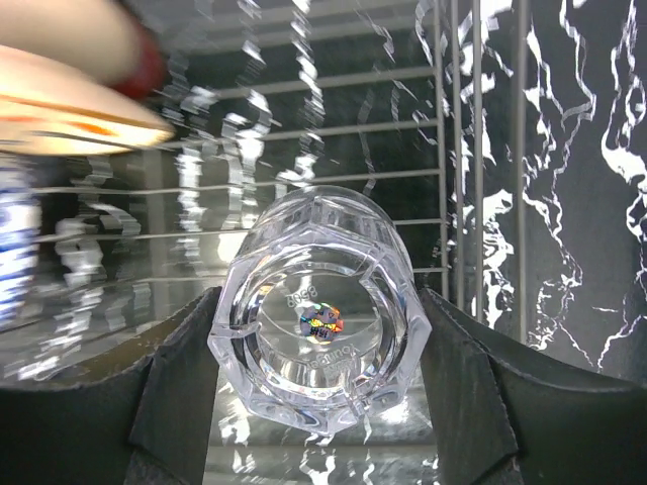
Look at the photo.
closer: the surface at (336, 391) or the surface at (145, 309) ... The surface at (336, 391).
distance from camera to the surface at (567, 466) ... 0.061 m.
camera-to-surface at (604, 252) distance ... 0.252 m.
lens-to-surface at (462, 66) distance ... 0.255 m.
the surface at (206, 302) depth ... 0.126 m.
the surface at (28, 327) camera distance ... 0.315 m.
